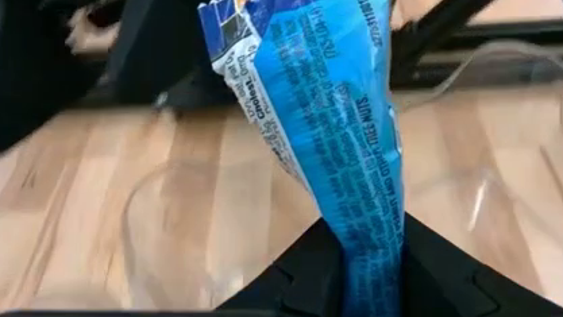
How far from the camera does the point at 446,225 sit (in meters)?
0.295

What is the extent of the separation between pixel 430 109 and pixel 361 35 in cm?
31.2

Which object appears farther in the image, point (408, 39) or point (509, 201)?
point (408, 39)

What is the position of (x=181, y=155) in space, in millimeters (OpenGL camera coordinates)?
(-81, 2, -374)

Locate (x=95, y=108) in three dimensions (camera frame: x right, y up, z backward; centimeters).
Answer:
(-17.2, 4.7, -42.7)

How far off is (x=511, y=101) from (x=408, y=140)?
10.3 cm

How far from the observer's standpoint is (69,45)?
0.590 feet

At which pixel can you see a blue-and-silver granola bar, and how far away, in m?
(322, 97), 0.079 m

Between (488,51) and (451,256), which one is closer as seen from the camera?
(451,256)

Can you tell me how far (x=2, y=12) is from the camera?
0.154 m

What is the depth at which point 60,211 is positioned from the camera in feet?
1.165

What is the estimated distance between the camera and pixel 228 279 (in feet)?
0.969

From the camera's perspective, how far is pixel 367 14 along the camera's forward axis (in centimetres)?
7.8

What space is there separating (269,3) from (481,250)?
25.7 cm

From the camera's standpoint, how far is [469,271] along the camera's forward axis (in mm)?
69

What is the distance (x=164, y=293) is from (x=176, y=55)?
0.212 meters

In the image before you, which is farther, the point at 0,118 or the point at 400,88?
the point at 400,88

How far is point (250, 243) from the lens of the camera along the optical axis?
1.018 ft
